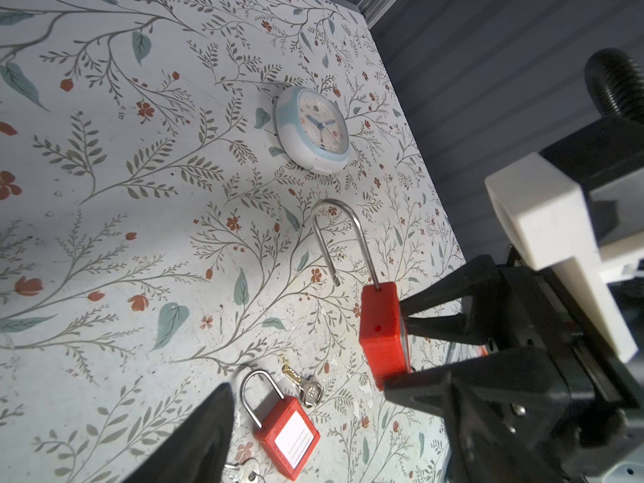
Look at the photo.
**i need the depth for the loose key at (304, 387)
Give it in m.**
about 0.269m

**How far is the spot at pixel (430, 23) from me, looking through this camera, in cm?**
about 55.8cm

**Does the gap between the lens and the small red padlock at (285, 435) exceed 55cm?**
no

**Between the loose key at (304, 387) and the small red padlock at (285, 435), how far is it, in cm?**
about 4.5cm

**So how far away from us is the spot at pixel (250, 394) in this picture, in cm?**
about 24.0cm

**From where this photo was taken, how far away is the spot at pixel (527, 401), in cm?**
about 11.0cm

